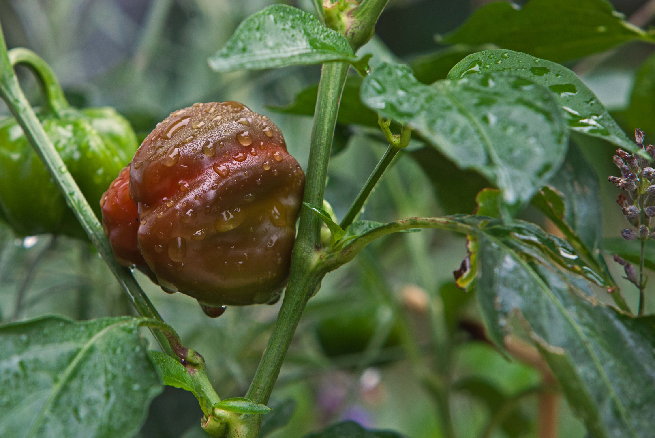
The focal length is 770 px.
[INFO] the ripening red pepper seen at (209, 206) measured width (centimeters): 6.3
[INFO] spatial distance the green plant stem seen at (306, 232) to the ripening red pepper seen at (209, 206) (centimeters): 2.9
